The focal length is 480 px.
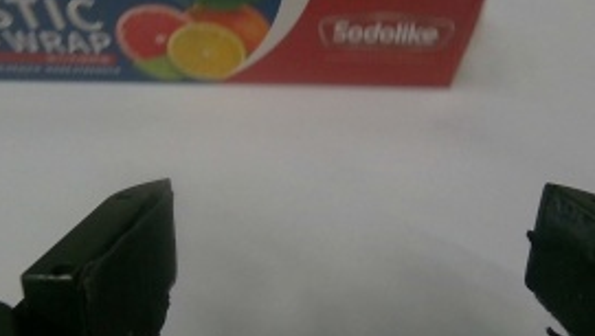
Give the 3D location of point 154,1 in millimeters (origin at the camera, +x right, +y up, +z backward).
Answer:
(-55, 64, -186)

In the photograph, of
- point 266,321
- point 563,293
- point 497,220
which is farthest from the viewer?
point 497,220

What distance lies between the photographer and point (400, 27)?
196 mm

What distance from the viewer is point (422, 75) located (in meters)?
0.213

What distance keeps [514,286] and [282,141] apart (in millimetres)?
102

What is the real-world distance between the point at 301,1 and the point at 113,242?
0.141 meters

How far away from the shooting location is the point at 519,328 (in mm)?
150

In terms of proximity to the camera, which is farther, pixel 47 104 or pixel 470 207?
pixel 47 104

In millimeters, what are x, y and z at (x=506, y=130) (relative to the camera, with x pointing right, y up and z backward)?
(89, 16, -203)

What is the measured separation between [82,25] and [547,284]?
0.187 m

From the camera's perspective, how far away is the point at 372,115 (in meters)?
0.207

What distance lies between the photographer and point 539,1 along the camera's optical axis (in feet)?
0.865

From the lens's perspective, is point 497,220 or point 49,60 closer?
point 497,220

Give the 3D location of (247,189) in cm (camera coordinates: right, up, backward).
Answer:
(-1.9, -0.8, -18.1)

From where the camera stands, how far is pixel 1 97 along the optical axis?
208 mm

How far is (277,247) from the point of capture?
0.545 ft

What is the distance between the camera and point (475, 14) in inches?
7.56

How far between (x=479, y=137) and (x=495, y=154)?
0.034 ft

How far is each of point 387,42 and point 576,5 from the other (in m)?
0.137

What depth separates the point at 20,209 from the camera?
0.569 feet

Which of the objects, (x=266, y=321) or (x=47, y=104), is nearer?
(x=266, y=321)

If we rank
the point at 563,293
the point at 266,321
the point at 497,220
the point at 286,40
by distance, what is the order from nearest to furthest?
1. the point at 563,293
2. the point at 266,321
3. the point at 497,220
4. the point at 286,40

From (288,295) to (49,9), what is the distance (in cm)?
14.3
